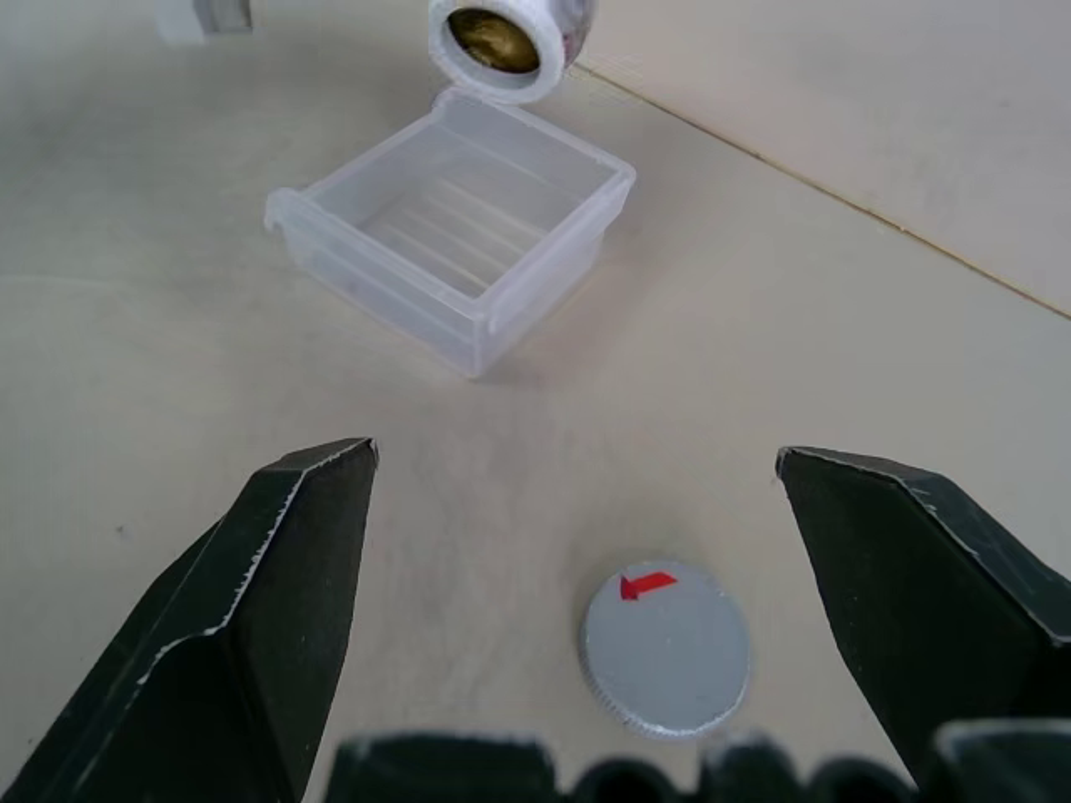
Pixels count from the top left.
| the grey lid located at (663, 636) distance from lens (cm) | 19.6 |
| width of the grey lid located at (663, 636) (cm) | 5.0 |
